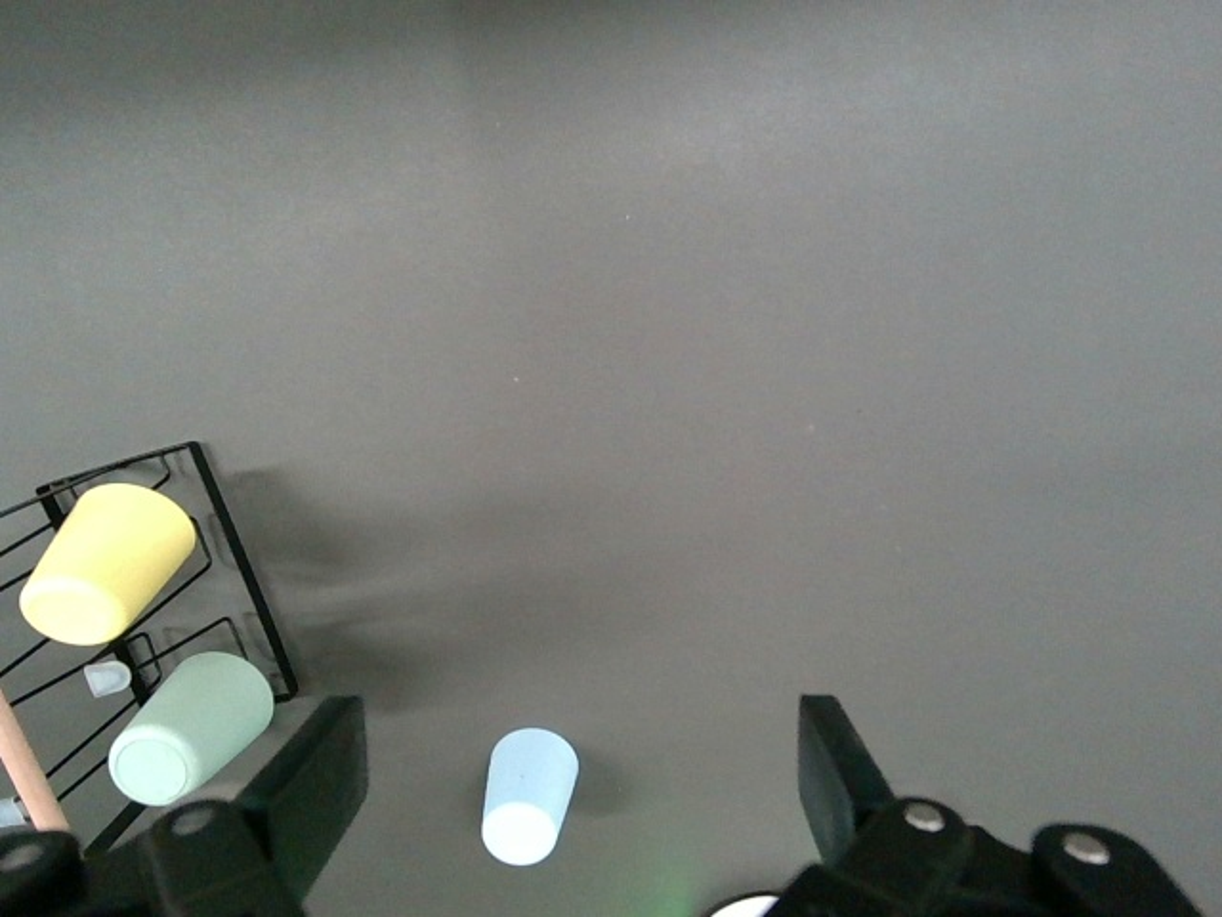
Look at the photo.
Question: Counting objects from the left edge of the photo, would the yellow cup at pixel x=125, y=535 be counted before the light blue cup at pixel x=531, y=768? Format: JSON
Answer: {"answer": "yes"}

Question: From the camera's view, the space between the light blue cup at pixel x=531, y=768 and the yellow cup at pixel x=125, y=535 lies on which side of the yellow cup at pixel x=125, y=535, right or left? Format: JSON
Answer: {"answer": "right"}

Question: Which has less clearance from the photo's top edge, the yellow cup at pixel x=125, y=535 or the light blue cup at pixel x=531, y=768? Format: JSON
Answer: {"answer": "the yellow cup"}

